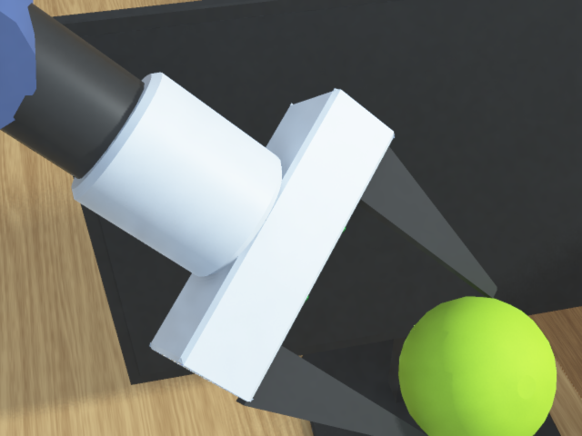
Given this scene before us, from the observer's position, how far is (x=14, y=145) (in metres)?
1.027

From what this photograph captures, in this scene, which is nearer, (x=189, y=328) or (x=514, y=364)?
(x=189, y=328)

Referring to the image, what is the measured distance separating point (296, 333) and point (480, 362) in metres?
0.274

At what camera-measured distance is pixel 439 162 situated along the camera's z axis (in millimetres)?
506

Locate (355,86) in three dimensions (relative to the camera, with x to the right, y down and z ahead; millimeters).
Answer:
(38, -77, 450)

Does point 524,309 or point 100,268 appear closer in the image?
point 100,268

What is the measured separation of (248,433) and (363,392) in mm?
115

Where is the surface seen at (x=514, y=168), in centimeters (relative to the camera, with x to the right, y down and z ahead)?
(15.2, -3.4, 52.5)

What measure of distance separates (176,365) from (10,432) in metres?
0.226

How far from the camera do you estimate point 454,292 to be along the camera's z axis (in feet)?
1.992

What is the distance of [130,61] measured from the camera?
40.9 centimetres

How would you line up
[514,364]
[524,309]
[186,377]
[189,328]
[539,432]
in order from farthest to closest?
1. [186,377]
2. [539,432]
3. [524,309]
4. [514,364]
5. [189,328]

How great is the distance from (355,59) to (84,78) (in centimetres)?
19.6

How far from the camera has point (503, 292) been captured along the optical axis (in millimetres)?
620

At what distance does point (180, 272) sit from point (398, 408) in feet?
0.975

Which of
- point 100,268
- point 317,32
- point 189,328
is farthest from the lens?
point 100,268

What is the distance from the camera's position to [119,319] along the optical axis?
550 mm

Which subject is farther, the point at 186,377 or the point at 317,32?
the point at 186,377

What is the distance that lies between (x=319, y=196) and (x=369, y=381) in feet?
1.501

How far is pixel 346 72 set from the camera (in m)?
0.442

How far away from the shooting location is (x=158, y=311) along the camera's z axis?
1.811 ft

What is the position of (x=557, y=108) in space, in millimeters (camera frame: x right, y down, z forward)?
(172, -70, 495)

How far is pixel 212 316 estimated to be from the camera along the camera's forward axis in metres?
0.300
